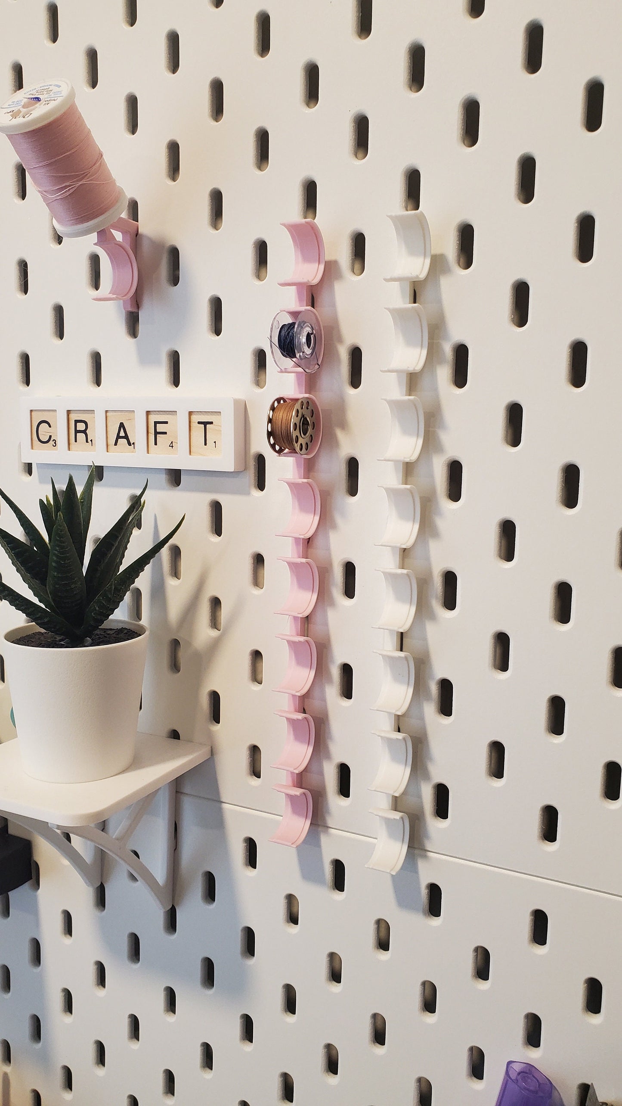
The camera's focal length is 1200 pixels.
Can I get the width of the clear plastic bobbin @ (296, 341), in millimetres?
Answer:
My estimate is 21 millimetres.
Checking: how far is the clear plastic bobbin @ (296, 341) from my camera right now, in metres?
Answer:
The camera is 0.416 metres from the clear plastic bobbin @ (296, 341).
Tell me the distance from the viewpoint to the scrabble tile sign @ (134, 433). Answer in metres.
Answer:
0.468 metres from the camera.
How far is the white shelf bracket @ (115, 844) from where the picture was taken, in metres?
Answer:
I'd say 0.450 metres.
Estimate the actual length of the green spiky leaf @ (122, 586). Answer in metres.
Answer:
It's 0.057 metres long.
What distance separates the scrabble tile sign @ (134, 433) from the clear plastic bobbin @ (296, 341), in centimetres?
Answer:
Around 8.6 centimetres.
